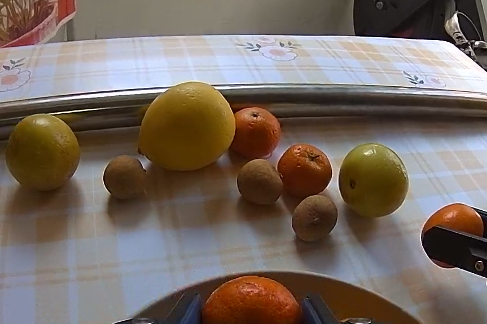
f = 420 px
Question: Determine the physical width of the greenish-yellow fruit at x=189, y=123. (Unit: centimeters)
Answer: About 6.0 centimeters.

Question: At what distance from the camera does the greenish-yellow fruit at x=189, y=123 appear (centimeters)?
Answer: About 25.1 centimeters.

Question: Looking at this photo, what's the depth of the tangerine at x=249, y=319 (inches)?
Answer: Maybe 4.8 inches.

